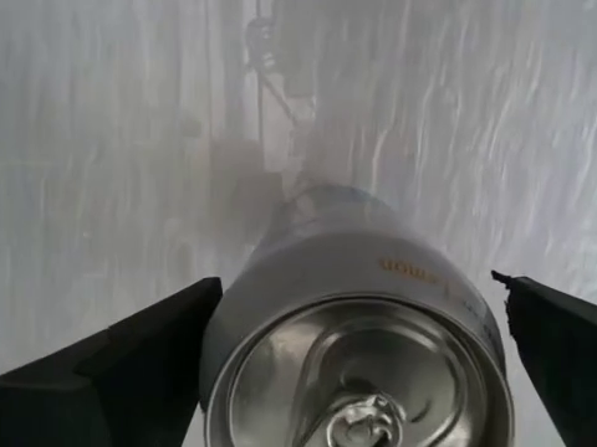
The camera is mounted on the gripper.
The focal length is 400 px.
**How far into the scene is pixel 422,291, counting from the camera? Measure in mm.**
Roughly 77 mm.

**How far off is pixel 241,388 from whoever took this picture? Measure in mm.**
Roughly 80 mm.

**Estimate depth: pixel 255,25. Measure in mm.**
Roughly 177 mm.

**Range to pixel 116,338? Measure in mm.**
Roughly 73 mm.

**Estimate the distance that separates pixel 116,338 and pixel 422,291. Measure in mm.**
Roughly 57 mm.

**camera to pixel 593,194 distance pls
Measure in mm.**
Roughly 183 mm.

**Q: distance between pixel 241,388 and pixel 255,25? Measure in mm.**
Roughly 153 mm.

